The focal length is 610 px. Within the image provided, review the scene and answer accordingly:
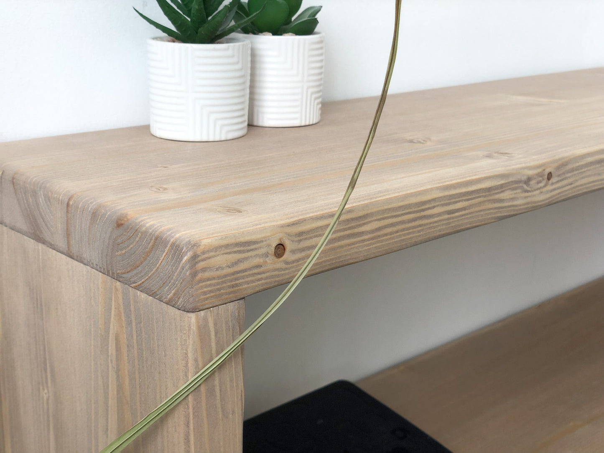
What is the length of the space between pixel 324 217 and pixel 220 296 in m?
0.08

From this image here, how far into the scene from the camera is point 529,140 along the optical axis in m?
0.55

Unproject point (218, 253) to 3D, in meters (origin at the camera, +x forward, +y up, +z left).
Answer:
(0.31, -0.01, 0.04)

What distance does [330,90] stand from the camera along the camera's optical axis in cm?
79

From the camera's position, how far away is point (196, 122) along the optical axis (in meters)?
0.53

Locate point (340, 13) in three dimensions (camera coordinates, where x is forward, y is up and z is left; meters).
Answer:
(0.77, 0.27, -0.05)

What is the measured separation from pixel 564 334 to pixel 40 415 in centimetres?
95

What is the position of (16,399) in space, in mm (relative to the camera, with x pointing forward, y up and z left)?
(516, -145, 239)

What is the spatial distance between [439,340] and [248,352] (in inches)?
16.5

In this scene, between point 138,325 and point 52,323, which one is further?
point 52,323

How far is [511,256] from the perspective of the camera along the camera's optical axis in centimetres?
116

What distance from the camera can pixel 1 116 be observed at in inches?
21.3

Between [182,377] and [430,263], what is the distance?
0.73m

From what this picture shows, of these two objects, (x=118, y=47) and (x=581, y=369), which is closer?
(x=118, y=47)

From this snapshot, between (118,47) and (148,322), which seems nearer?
(148,322)

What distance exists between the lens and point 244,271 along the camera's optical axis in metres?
0.33

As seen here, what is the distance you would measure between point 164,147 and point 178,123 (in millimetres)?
28

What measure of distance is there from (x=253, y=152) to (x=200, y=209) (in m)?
0.16

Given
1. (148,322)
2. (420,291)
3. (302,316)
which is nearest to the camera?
(148,322)

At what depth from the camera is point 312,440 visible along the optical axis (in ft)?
2.49

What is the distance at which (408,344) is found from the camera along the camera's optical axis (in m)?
1.03

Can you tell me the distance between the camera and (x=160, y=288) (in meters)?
0.33

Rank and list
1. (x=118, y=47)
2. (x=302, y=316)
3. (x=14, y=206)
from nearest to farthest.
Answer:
(x=14, y=206), (x=118, y=47), (x=302, y=316)
